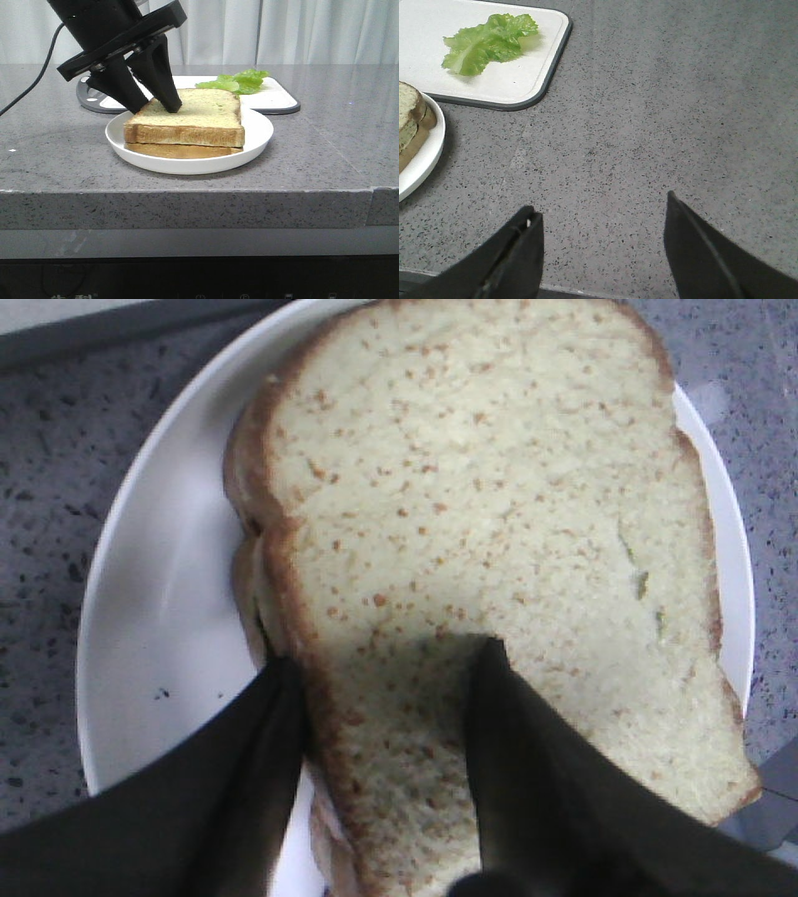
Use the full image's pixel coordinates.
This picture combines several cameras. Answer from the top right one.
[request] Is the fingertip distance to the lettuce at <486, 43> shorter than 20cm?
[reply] No
